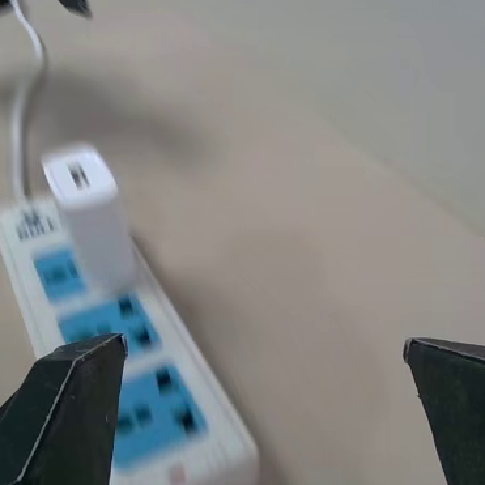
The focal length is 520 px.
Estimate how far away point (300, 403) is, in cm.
22.0
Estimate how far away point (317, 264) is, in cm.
27.8
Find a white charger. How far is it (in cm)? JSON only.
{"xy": [83, 184], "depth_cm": 19.0}
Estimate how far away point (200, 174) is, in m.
0.332
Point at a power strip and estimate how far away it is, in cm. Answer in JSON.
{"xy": [184, 449], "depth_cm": 17.0}
